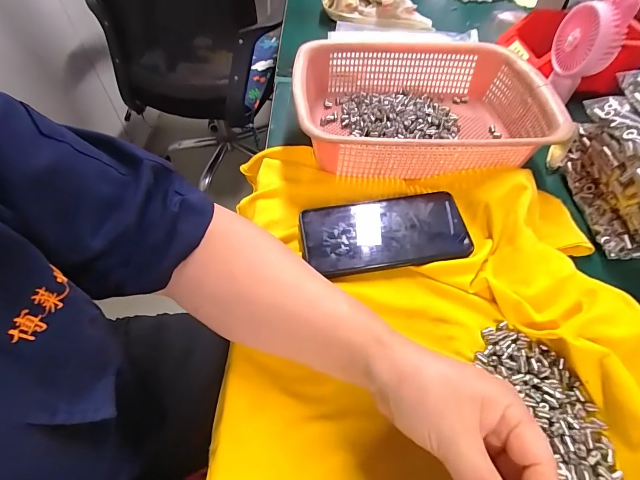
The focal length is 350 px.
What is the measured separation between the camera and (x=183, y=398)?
40.3 cm

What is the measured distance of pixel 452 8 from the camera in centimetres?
76.1

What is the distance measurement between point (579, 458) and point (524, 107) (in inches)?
14.58

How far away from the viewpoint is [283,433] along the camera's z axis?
0.251 metres

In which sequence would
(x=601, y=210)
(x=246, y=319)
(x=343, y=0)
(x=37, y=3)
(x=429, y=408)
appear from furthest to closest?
1. (x=37, y=3)
2. (x=343, y=0)
3. (x=601, y=210)
4. (x=246, y=319)
5. (x=429, y=408)

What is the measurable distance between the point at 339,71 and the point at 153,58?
89.7 cm

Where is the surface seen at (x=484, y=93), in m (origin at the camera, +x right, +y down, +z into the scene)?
(0.234, -0.209, 0.496)

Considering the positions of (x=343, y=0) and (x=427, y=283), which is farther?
(x=343, y=0)

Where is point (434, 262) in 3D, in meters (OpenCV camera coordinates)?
(0.108, 0.022, 0.328)

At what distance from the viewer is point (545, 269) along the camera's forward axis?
0.311 metres

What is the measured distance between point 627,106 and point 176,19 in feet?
3.892

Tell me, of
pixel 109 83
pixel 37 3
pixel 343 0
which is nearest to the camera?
pixel 343 0

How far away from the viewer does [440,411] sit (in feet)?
0.633

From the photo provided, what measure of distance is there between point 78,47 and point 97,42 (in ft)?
0.236

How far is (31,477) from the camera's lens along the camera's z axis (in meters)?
0.181

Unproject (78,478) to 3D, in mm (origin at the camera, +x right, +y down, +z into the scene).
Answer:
(-142, 140, 204)

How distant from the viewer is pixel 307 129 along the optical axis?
340 millimetres

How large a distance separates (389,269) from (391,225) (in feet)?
0.148

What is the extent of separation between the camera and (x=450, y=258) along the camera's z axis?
0.329 metres

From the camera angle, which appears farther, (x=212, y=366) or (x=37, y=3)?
(x=37, y=3)

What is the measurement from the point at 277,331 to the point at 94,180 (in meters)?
0.155

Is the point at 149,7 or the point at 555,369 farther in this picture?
the point at 149,7

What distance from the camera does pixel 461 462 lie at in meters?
0.181
